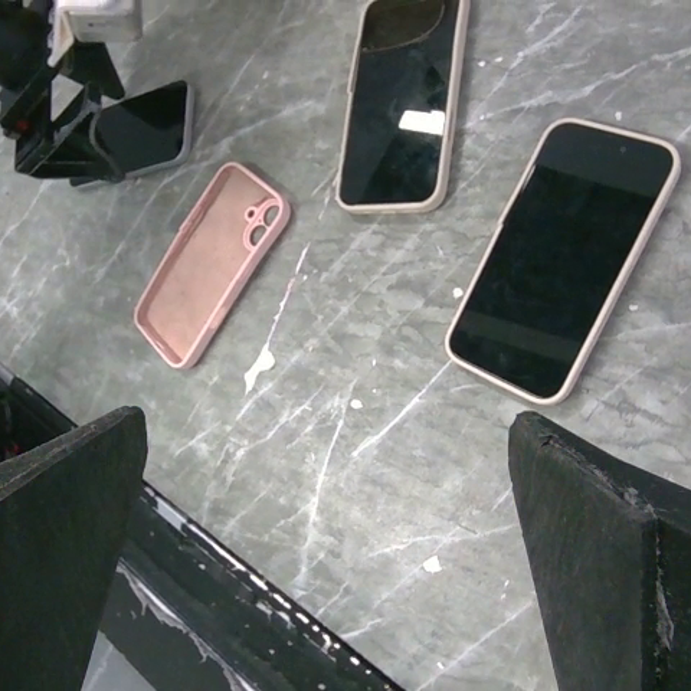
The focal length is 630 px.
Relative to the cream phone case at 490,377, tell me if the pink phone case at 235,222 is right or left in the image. left
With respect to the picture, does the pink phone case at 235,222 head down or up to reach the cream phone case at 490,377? down
